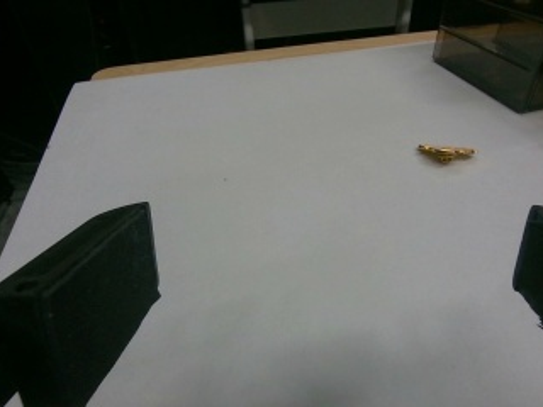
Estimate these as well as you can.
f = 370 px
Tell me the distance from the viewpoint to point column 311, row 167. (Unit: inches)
9.9 inches.
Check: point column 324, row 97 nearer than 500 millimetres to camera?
Yes.
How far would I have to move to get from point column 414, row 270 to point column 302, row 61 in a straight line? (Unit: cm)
29.5 centimetres.
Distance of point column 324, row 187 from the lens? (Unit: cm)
23.4 centimetres.
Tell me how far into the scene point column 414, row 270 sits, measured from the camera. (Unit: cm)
17.9 centimetres.
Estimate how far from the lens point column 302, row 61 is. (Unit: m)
0.403 metres.
